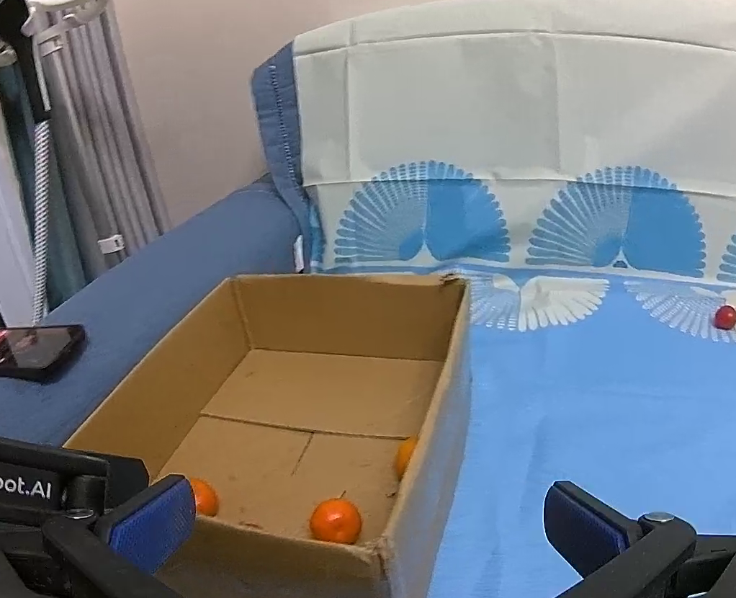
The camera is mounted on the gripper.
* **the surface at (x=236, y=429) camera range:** 53 centimeters.
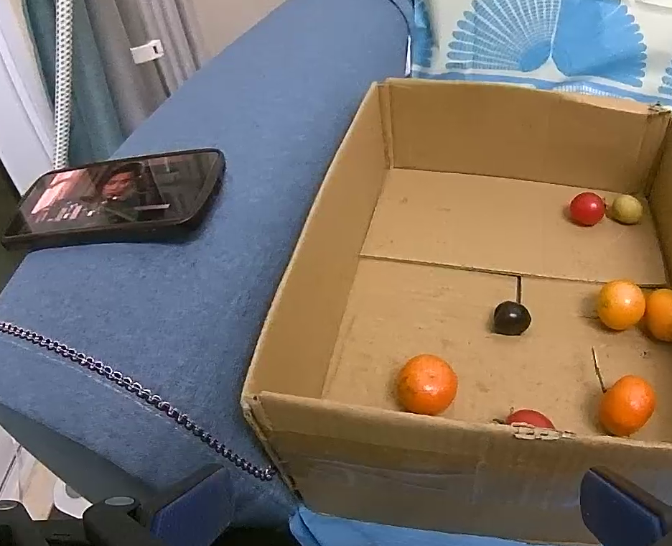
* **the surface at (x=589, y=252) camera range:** 43 centimeters.
